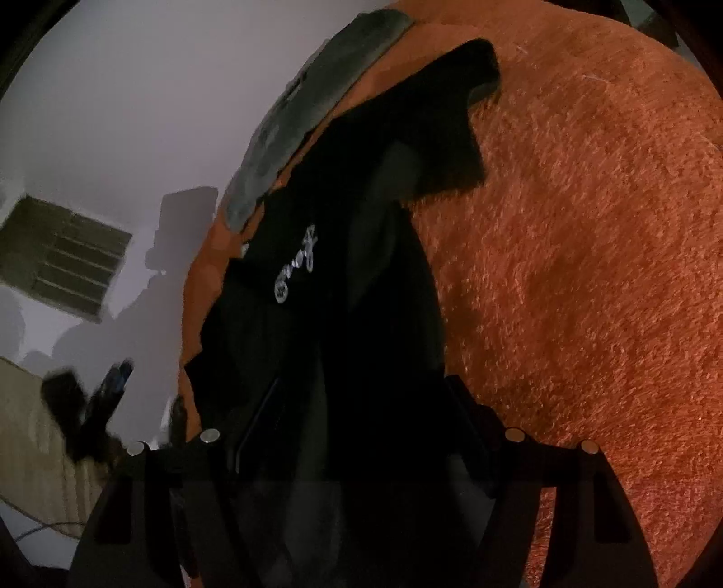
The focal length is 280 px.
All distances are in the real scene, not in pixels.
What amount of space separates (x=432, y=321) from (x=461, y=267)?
0.120 ft

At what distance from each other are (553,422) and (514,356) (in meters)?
0.036

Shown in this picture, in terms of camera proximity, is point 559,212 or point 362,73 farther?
point 362,73

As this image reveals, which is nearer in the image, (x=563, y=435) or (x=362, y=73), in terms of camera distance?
(x=563, y=435)

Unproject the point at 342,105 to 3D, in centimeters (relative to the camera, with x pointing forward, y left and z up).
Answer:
(35.5, 2.9, 31.5)

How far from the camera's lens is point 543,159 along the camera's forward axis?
11.3cm

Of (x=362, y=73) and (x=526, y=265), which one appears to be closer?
(x=526, y=265)

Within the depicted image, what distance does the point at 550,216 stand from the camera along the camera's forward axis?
0.355 feet

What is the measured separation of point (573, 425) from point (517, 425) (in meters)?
0.027

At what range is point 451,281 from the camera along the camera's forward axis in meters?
0.150

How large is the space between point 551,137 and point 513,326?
0.366 ft

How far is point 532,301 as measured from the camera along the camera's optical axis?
0.363 feet

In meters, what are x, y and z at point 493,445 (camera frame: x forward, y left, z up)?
(0.065, -0.037, -0.039)

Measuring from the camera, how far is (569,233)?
0.099 meters

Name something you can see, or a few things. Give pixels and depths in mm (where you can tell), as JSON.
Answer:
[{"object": "slatted vent", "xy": [63, 258]}, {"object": "orange fuzzy blanket", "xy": [587, 271], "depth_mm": 90}, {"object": "black garment", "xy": [343, 253]}]

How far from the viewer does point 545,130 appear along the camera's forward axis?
0.366ft

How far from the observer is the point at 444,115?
134 millimetres

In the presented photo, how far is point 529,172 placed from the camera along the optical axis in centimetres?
12.0
